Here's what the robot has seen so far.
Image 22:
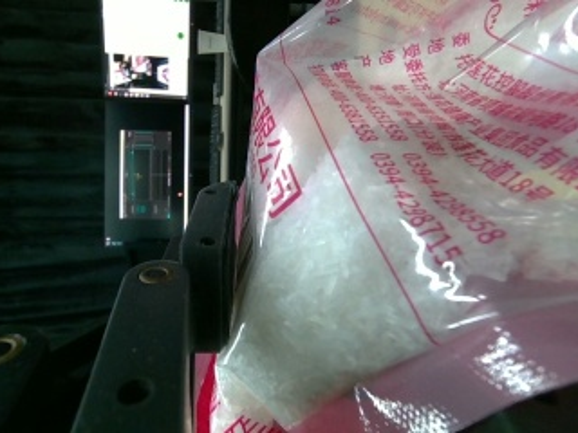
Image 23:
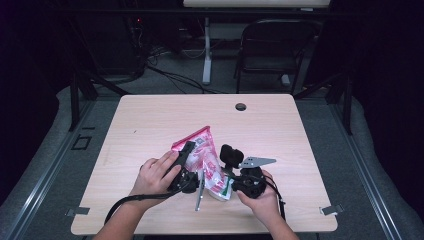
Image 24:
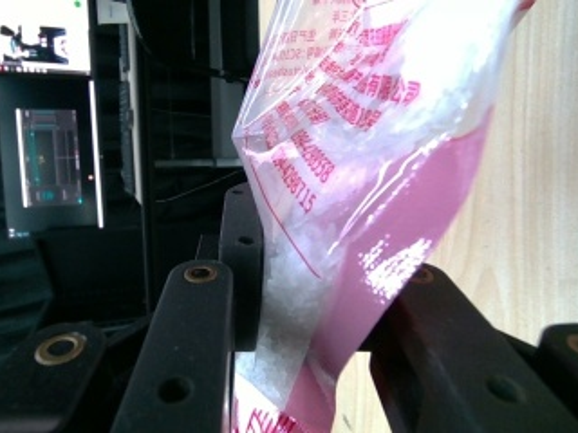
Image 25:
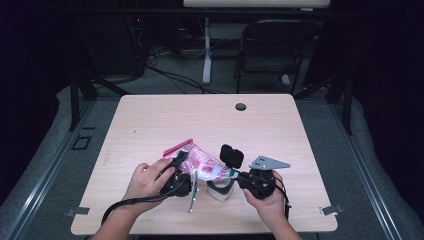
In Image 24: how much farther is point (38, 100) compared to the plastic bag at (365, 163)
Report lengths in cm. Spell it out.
One hundred forty centimetres.

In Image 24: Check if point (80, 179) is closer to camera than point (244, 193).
No.

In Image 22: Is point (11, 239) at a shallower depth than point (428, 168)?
No.

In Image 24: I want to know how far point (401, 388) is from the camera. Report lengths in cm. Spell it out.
Seven centimetres.

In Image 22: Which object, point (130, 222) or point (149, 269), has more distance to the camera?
Point (130, 222).

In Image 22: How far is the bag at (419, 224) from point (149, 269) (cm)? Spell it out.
Five centimetres.

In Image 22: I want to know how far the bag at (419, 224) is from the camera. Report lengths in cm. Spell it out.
Seven centimetres.

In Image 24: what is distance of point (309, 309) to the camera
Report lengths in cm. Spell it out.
Eight centimetres.

